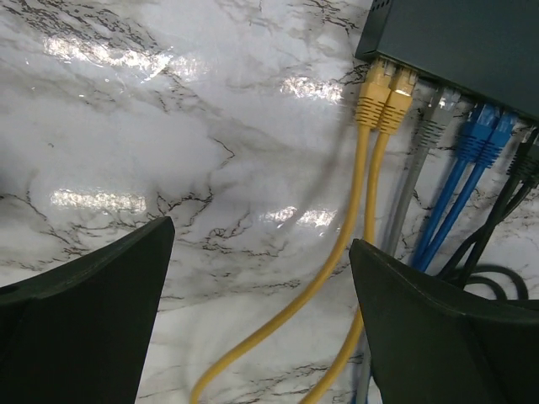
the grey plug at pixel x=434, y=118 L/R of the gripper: right
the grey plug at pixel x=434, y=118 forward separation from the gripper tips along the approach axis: 0.073 m
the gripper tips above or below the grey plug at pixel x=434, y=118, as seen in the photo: below
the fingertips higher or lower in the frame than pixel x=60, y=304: higher
